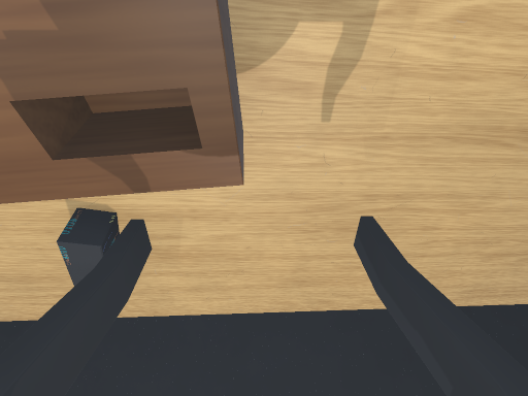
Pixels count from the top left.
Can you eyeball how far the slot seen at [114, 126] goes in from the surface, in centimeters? 4.4
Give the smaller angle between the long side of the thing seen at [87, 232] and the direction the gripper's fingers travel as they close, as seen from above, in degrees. 75
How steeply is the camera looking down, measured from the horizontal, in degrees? 46
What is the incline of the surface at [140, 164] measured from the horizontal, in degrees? 0
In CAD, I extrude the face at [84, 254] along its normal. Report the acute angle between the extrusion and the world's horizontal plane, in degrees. 90
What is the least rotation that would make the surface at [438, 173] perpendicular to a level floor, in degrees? 90
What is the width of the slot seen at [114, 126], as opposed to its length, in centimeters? 2.7
